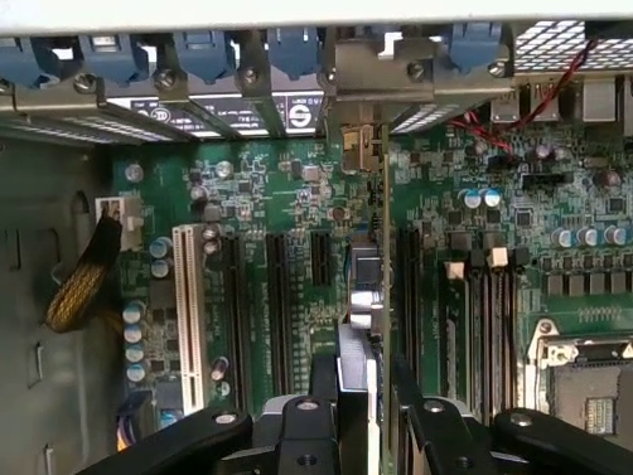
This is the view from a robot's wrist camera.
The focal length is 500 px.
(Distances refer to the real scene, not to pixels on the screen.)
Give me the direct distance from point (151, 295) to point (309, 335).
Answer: About 7.6 cm
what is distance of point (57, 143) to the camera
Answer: About 18.2 cm
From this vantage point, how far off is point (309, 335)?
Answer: About 24.0 cm
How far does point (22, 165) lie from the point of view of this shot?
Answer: About 17.0 cm
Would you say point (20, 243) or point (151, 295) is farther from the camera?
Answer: Point (151, 295)
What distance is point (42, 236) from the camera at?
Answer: About 18.5 cm
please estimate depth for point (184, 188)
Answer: About 23.2 cm
